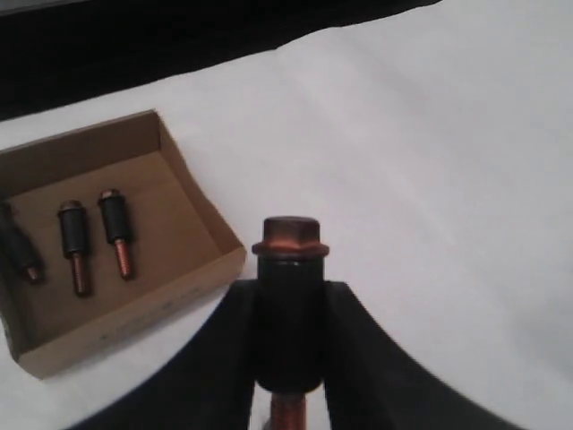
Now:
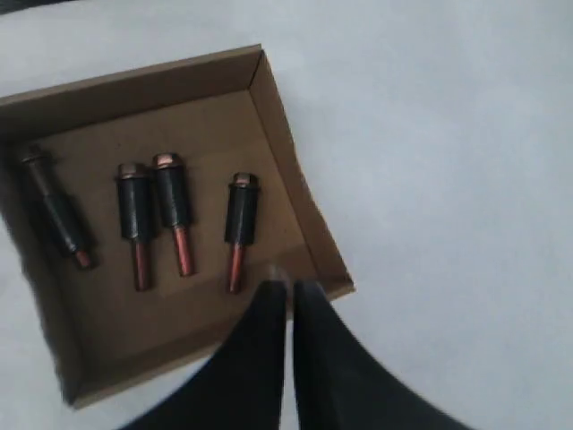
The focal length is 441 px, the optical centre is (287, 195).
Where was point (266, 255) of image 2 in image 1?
[185, 258]
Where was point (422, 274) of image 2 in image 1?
hidden
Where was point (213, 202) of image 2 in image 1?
[138, 227]
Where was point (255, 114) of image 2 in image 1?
[166, 166]
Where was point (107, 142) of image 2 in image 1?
[53, 197]
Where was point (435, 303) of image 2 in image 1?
hidden
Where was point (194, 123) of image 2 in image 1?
[119, 177]
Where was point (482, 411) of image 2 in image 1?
hidden
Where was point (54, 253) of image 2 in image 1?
[12, 274]
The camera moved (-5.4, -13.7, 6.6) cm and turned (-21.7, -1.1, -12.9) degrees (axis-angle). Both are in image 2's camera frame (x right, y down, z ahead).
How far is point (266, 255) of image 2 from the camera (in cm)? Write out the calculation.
Match in image 1: (185, 258)
Lens distortion: small
With the camera's turn undone = (185, 258) rotated by (21.7, 1.1, 12.9) degrees = (199, 66)
Shift in y = 66 − 255 = -189 px
Pixels from centre = 66 − 195 = -129 px
Depth = (focal length × move down − pixels from centre × move ahead) / shift = (441 × (-13.7) − (-129) × 6.6) / (-189) = (-6041.7 − (-851.4)) / (-189) = -5190.3 / (-189) = 27.5 cm
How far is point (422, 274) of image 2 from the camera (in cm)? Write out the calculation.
Match in image 1: hidden, so can't triangulate
Depth by eye ≈ 30.6 cm
